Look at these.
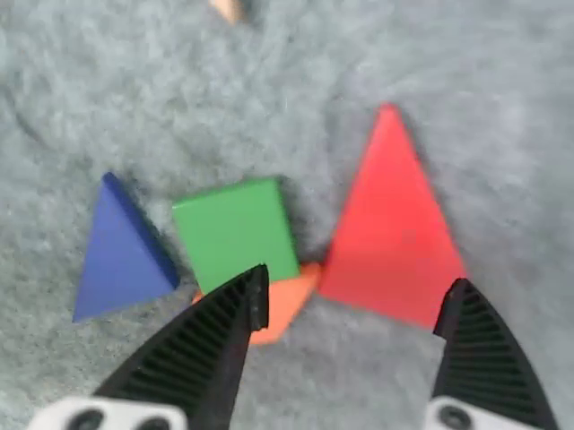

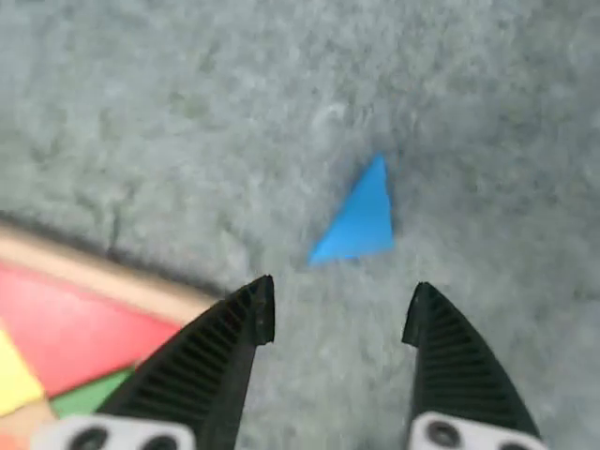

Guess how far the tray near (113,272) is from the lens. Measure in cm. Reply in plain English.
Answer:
Relative to the camera, the tray near (113,272) sits at a depth of 16.4 cm.
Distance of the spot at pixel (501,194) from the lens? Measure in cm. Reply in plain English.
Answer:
The spot at pixel (501,194) is at a depth of 16.6 cm.
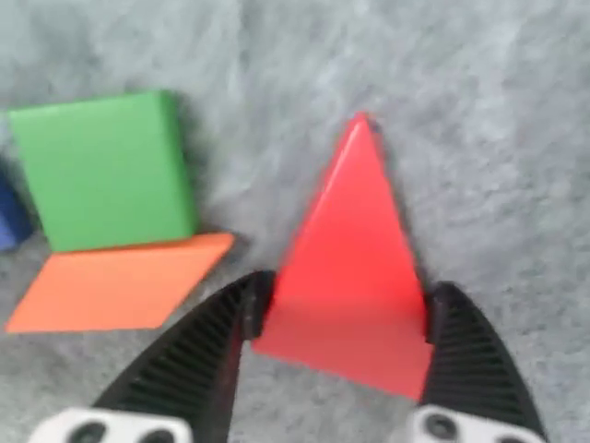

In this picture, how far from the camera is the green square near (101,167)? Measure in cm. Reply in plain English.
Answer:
Seen from the camera, the green square near (101,167) lies at a depth of 9.7 cm.
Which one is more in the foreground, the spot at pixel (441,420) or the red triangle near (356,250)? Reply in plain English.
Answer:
Of the spot at pixel (441,420) and the red triangle near (356,250), the lower depth value goes to the spot at pixel (441,420).
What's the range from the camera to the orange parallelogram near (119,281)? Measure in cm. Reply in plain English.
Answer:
From the lens, the orange parallelogram near (119,281) is about 11.2 cm away.
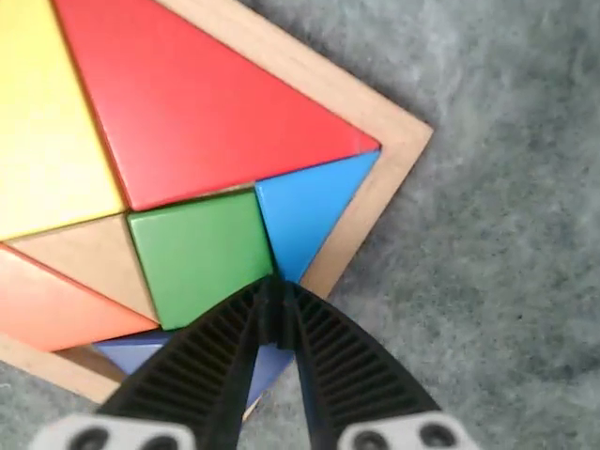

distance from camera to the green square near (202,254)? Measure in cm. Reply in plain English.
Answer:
Looking through the camera, the green square near (202,254) is about 12.2 cm away.
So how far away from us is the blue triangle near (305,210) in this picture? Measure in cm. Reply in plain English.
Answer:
In camera coordinates, the blue triangle near (305,210) has a depth of 12.0 cm.
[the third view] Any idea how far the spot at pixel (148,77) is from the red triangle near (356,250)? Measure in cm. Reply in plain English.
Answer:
The 3D distance between the spot at pixel (148,77) and the red triangle near (356,250) comes to 6.4 cm.
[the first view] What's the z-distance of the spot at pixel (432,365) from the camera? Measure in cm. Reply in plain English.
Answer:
The depth of the spot at pixel (432,365) is 17.5 cm.
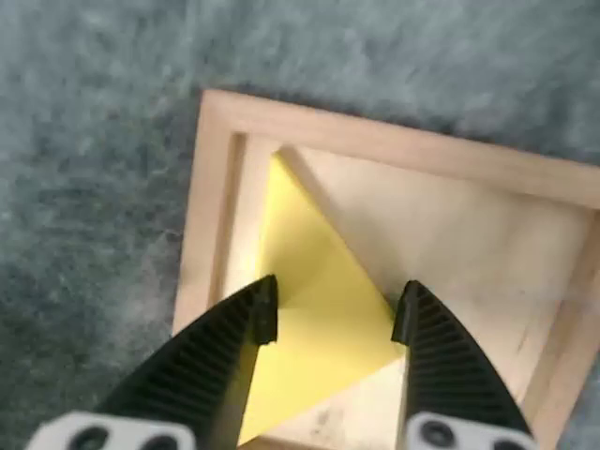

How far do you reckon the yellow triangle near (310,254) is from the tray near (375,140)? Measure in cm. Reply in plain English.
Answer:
The distance from the yellow triangle near (310,254) to the tray near (375,140) is 3.8 cm.
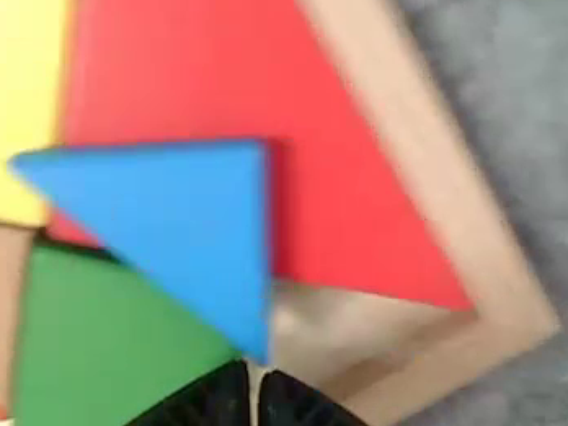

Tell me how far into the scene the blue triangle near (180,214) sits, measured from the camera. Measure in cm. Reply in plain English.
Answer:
In this image, the depth of the blue triangle near (180,214) is roughly 11.3 cm.
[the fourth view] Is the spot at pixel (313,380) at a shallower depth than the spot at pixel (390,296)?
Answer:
yep
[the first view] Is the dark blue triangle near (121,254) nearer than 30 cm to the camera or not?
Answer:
yep
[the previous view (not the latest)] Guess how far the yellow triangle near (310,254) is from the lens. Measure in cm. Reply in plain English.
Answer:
From the lens, the yellow triangle near (310,254) is about 12.6 cm away.
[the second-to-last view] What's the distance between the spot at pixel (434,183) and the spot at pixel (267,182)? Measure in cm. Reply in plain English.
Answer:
The segment joining the spot at pixel (434,183) and the spot at pixel (267,182) has a length of 4.8 cm.
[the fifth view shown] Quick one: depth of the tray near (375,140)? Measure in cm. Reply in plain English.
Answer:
The tray near (375,140) sits 11.6 cm from the camera.
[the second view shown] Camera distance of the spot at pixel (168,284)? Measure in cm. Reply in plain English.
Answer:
The spot at pixel (168,284) has a depth from the camera of 17.1 cm.
